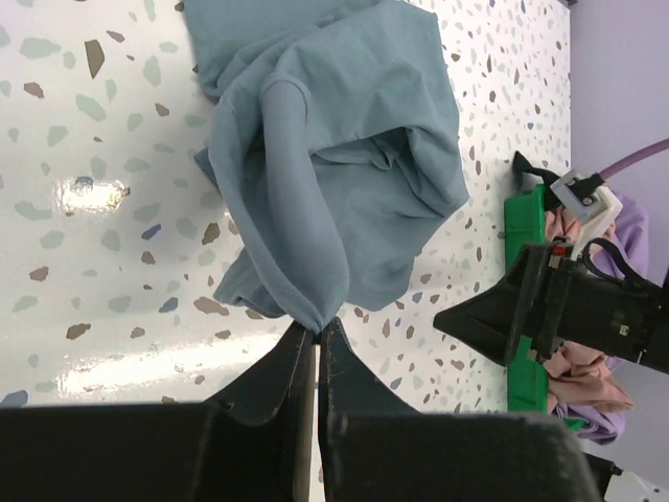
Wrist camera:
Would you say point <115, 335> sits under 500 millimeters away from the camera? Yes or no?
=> Yes.
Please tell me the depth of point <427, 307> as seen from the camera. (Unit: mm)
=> Around 498 millimeters.
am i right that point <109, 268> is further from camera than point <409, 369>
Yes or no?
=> No.
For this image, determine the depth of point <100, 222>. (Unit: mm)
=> Around 285 millimeters.
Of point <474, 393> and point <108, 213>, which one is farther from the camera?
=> Point <474, 393>.
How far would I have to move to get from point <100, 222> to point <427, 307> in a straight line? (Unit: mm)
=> Around 358 millimeters.
